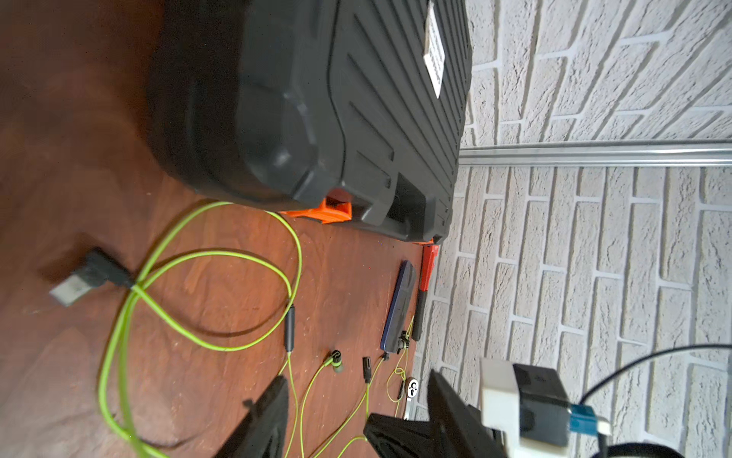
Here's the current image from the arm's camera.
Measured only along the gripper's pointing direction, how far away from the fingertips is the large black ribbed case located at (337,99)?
6.5 cm

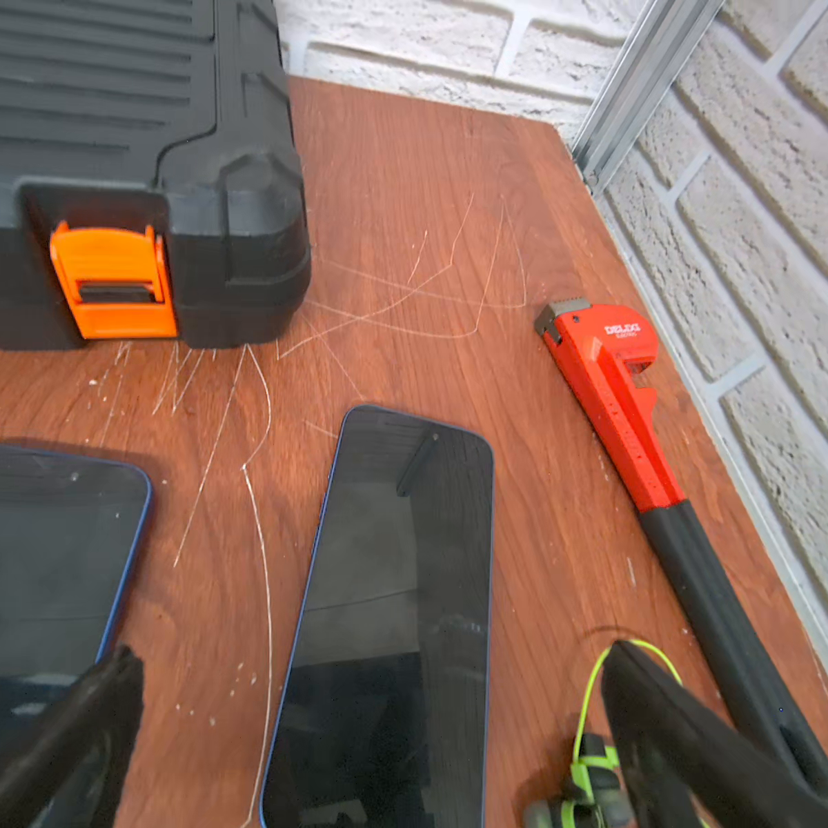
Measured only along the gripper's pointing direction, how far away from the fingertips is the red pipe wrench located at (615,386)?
16.6 cm

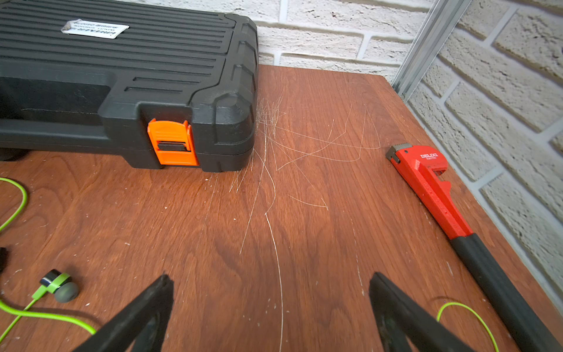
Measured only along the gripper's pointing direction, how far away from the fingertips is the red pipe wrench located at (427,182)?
14.0 cm

